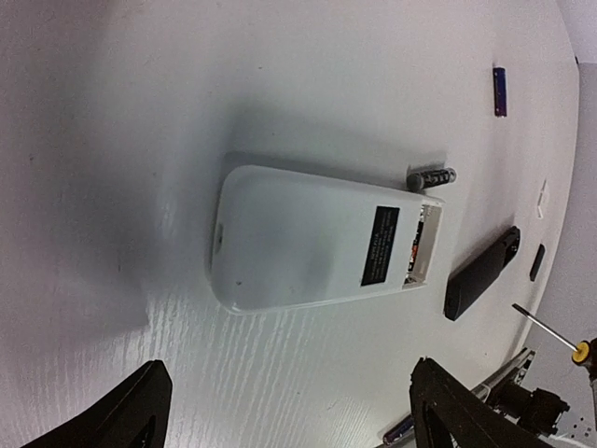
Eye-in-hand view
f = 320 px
**How far does the camera sit from point [508, 343] in millimeters?**
Point [508, 343] is at a depth of 447 mm.

**How far do you reckon point [62, 389] is from point [196, 246] in millimeters?**
In the real scene, point [62, 389] and point [196, 246] are separated by 85 mm, point to point.

**Not the pixel distance, the real one: how far is point [489, 135] from point [235, 370] in millimeters?**
The segment joining point [489, 135] and point [235, 370] has a length of 251 mm.

**Between point [349, 222] and point [511, 374], how far is it in millimeters?**
The actual distance between point [511, 374] and point [349, 222] is close to 648 mm.

**Which is nearest the camera out of point [196, 246] and point [511, 374]?**
Looking at point [196, 246] and point [511, 374], what sits nearer the lens is point [196, 246].

**Check whether point [489, 135] lies at a greater depth than point [62, 389]. Answer yes or no.**
yes

**At what distance from the camera does point [349, 222] appear in millimeters?**
Seen from the camera, point [349, 222] lies at a depth of 128 mm.

**From this vantage point, how far off is point [235, 370] in millimeters?**
The camera depth at point [235, 370] is 136 mm.

